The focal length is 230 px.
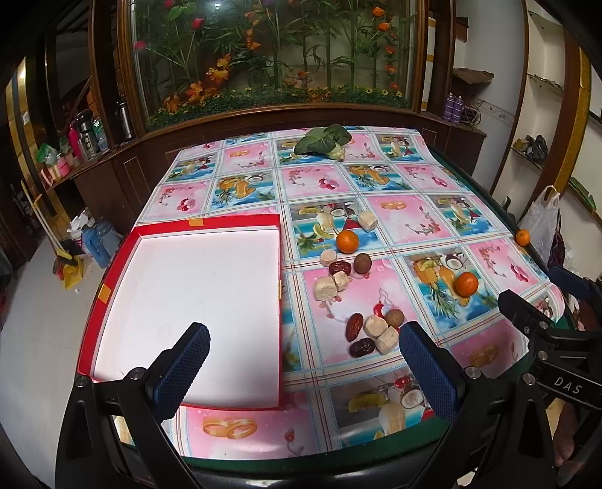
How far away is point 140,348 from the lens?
210mm

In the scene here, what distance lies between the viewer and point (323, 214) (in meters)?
0.376

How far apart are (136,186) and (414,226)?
1.578 metres

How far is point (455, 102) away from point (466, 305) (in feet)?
5.052

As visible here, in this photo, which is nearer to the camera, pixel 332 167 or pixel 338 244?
pixel 338 244

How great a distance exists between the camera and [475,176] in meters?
1.395

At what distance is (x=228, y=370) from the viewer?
8.06 inches

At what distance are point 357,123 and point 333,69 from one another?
0.386 m

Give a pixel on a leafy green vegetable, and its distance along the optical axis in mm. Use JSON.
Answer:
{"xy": [326, 140], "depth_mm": 499}

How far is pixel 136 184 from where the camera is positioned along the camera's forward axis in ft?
3.823

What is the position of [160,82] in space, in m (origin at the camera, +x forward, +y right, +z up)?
(0.878, -0.859, 1.045)

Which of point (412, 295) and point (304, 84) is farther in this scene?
point (304, 84)

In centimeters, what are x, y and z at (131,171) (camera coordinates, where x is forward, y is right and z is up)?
(108.6, -109.8, 54.2)

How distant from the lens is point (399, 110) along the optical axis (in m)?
1.169

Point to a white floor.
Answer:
(47, 332)

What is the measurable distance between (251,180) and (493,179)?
5.737ft

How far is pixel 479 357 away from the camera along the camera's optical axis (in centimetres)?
19.5

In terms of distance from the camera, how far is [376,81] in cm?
110.6

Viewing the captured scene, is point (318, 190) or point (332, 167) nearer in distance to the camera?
point (318, 190)
